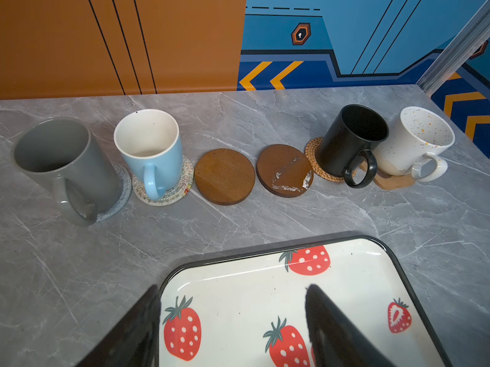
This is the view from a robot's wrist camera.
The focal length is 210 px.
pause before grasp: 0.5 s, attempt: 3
Prompt: fingertips to the black mug near [352, 139] under 60 cm?
Response: yes

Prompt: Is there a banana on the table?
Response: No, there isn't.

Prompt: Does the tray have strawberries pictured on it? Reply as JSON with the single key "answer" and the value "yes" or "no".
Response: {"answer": "yes"}

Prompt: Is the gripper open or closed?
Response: It's open.

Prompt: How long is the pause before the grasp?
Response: The pause before the grasp is 0.5 s.

